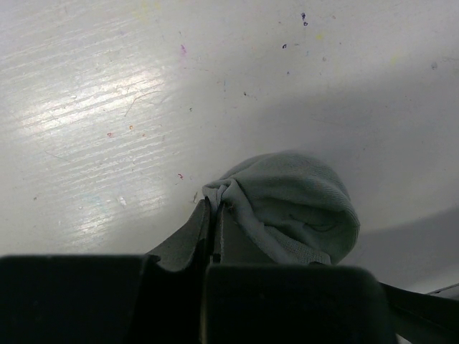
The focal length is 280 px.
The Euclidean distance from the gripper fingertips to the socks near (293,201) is 4.1 cm.
